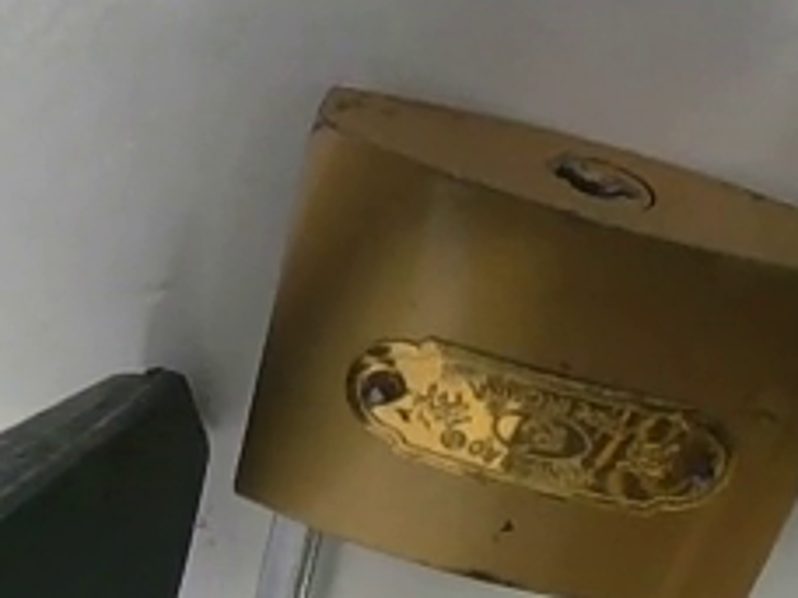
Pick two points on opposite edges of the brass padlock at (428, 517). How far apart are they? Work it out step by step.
Actual size ≈ 5.5 cm
Edges: (240, 470), (745, 596)
Size in the image = √((745 − 240)² + (596 − 470)²) = 520 px
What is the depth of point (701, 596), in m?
0.147
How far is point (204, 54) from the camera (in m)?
0.132
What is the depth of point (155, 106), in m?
0.135
